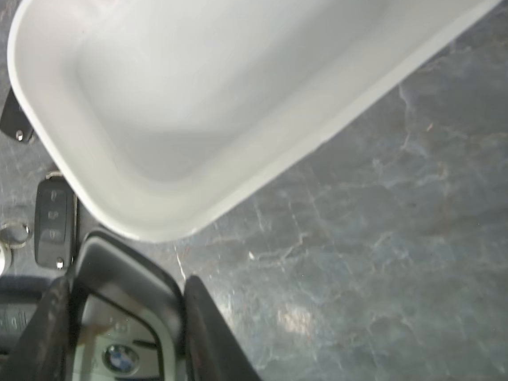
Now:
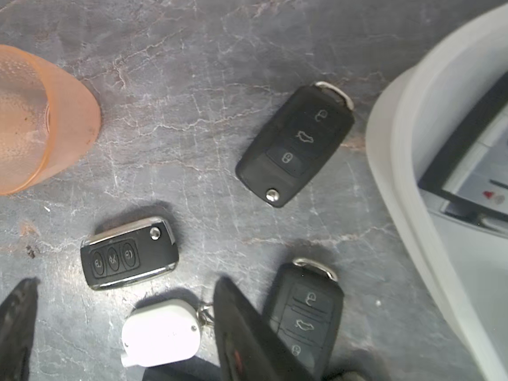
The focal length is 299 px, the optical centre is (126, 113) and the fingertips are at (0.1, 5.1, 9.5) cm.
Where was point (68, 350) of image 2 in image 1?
out of view
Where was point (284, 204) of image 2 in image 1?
[29, 138]
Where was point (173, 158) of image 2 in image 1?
out of view
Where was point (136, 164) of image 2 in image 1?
out of view
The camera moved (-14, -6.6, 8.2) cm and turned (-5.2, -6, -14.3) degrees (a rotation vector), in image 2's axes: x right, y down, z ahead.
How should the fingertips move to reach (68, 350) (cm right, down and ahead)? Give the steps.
In image 1: out of view, so can't triangulate
Depth ≈ 22.8 cm
Right of the camera ≈ -4.4 cm
Down from the camera ≈ 16.8 cm
Offset = (right, down, depth) - fingertips = (-4.4, 16.8, 22.8) - (0.1, 5.1, 9.5) = (-4.5, 11.7, 13.3) cm
Would closing now pinch that exact spot? no
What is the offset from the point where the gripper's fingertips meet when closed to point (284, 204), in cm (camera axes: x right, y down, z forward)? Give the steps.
In image 1: (29, 138)
Lens distortion: small
Corrected for the turn = (29, 138) rotated by (5.2, 6, 14.3) degrees = (63, 91)
Disparity in x = 63 - 284 = -221 px
Pixels from centre = 63 - 126 = -63 px
Depth = (focal length * move right - pixels from centre * move ahead) / disparity = (299 * (-14) - (-63) * 8.2) / (-221) = (-4186 - (-516.6)) / (-221) = -3669.4 / (-221) = 16.6 cm
Right of the camera ≈ 8.8 cm
Down from the camera ≈ 4.7 cm
Offset = (right, down, depth) - fingertips = (8.8, 4.7, 16.6) - (0.1, 5.1, 9.5) = (8.7, -0.4, 7.1) cm
Would closing now pinch that exact spot? no
